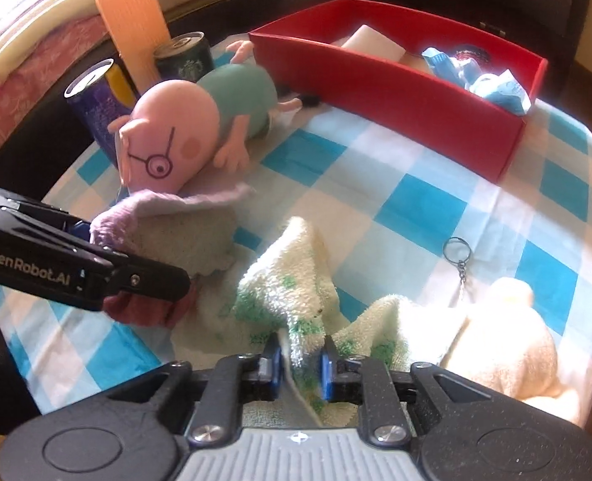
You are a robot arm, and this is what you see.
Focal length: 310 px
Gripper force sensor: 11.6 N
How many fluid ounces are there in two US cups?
Two US cups contain 16 US fluid ounces.
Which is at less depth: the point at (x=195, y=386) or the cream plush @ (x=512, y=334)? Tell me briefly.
The point at (x=195, y=386), I think.
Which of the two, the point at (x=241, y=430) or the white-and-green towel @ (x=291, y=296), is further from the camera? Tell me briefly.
That's the white-and-green towel @ (x=291, y=296).
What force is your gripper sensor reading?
11.6 N
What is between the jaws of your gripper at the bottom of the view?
A white and green fuzzy cloth
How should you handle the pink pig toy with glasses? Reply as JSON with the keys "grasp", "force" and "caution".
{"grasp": "around the body", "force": "gentle", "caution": "avoid knocking over the cans beside it"}
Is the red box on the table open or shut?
The red box is open at the top.
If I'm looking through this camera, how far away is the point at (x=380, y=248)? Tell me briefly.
The point at (x=380, y=248) sits about 203 millimetres away.
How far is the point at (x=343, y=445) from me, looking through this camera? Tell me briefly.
51 millimetres from the camera.
